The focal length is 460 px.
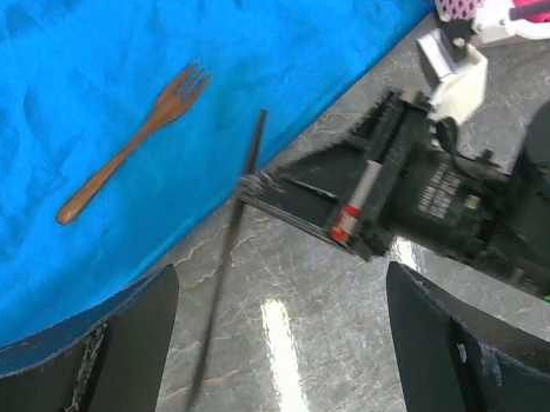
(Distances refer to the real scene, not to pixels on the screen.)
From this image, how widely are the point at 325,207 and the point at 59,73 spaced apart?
0.23 meters

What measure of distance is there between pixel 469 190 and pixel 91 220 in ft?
0.85

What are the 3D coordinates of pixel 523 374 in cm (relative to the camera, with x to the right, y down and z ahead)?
(3.5, 2.4, 6.4)

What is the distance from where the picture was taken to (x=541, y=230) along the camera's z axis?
0.618 ft

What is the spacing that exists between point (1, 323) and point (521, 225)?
0.32 metres

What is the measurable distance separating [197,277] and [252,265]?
0.149ft

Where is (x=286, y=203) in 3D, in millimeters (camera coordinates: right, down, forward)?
(8, -2, 295)

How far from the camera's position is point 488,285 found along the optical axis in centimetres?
44.2

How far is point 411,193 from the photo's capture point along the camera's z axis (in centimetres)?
25.5

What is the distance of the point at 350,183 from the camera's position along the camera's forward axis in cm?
27.0

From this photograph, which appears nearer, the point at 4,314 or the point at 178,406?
the point at 4,314

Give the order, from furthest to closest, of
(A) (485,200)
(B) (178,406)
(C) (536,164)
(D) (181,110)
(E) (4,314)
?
(D) (181,110) → (B) (178,406) → (E) (4,314) → (A) (485,200) → (C) (536,164)

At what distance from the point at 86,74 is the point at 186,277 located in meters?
0.17

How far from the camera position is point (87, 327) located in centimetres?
9.4

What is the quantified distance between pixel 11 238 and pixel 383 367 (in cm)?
31.0

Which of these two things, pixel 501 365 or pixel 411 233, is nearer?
pixel 501 365

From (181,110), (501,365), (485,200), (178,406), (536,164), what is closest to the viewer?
(501,365)

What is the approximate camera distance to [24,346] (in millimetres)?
85

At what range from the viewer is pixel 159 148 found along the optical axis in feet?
1.20

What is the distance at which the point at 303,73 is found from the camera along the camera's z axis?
41.2 cm

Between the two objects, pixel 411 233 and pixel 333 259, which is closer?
pixel 411 233

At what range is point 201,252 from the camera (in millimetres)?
364

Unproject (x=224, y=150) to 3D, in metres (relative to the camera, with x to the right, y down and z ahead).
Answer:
(-0.041, -0.045, 0.380)
